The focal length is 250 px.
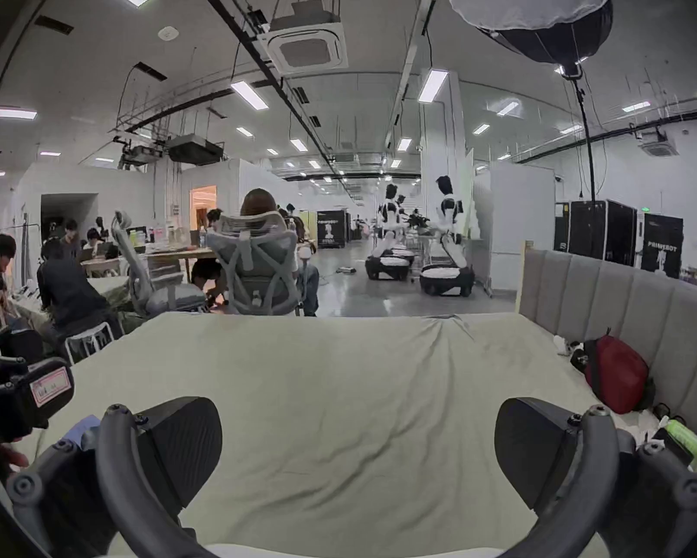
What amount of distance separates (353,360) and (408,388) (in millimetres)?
224

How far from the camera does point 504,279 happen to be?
9.306 ft

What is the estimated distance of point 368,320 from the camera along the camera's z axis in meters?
1.124

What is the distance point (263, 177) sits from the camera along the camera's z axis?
7027 mm

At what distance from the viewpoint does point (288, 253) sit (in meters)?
1.344

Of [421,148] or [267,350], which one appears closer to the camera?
[267,350]

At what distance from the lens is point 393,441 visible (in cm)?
43.9

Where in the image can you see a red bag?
(616, 373)

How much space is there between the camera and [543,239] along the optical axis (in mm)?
2573

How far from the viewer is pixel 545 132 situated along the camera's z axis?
514.6cm

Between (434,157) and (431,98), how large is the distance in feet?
5.753

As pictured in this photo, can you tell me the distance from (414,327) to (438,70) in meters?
3.861

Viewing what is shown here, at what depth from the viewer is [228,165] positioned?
20.134ft

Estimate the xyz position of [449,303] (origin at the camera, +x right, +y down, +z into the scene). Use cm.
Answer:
(115.6, 28.6, 267.0)

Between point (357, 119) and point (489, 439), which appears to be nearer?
point (489, 439)

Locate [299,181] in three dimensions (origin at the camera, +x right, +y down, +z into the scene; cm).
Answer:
(-165.8, -322.1, 771.3)

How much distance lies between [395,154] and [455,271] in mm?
5383

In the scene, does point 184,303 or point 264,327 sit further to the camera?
point 184,303
